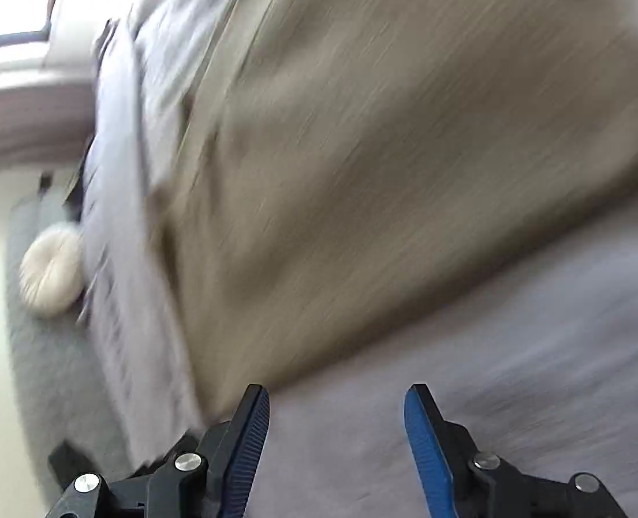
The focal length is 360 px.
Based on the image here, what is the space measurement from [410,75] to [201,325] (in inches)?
10.40

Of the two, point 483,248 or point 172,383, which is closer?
point 483,248

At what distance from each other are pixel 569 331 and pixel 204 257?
259 millimetres

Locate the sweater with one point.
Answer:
(401, 142)

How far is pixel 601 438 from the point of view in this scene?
0.064 meters

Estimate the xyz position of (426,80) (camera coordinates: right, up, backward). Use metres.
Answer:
(0.034, 0.060, -0.103)

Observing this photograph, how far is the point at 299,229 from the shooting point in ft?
0.546

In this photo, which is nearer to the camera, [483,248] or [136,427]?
[483,248]

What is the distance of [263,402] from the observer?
0.108 m

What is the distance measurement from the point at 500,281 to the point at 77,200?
5.284 feet

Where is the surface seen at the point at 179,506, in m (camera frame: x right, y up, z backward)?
(-0.031, -0.051, -0.058)

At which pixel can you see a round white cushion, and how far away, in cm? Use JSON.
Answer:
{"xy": [52, 274], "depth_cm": 104.7}

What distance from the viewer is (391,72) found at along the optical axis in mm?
116

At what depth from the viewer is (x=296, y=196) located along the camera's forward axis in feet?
0.545

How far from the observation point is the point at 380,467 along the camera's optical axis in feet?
0.436

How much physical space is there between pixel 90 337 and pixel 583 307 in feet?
4.633

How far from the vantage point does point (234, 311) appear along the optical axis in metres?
0.235

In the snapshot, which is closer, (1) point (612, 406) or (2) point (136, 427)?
(1) point (612, 406)

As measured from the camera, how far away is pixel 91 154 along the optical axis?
1.154 m
